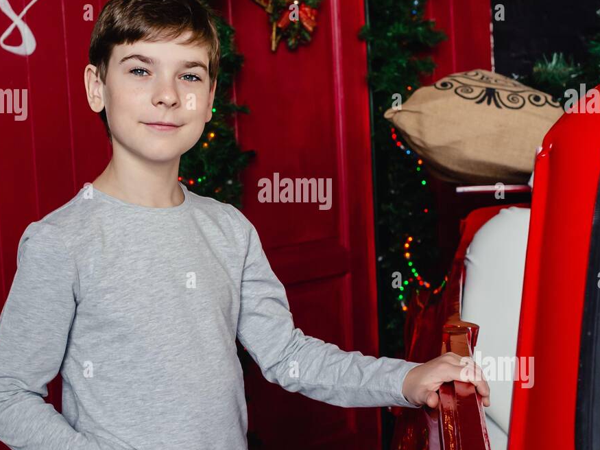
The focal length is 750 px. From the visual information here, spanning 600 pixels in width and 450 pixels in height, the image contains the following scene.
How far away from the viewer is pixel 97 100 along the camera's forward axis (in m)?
1.30

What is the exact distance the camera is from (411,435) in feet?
4.25

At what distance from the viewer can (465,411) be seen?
3.25 feet

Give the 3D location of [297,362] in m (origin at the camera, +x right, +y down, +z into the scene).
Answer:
(0.00, 0.24, 1.29)

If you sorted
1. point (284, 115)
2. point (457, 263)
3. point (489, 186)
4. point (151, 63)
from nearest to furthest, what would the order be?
point (151, 63) < point (457, 263) < point (489, 186) < point (284, 115)

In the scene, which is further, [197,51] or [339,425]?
[339,425]

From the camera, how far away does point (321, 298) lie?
129 inches

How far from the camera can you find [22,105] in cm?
235

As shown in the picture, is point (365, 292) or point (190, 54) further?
point (365, 292)

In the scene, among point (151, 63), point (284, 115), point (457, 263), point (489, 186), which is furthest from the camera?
point (284, 115)

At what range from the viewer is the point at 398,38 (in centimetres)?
346

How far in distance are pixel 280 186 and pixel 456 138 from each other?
0.98 m

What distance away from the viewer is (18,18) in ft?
7.64

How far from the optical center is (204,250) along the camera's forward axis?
1282mm

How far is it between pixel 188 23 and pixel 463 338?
68 centimetres

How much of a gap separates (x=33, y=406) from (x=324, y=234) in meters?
2.30

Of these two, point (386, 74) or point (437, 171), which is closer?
point (437, 171)

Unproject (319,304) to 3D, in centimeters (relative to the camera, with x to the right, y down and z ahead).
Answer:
(9, 34, 326)

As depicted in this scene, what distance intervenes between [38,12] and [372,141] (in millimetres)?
1593

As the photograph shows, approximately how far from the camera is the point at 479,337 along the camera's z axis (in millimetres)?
1620

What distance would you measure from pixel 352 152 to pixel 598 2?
148 centimetres

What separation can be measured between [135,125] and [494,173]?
1.42 meters

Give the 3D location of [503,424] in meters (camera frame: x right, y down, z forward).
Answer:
(0.42, 0.41, 1.54)
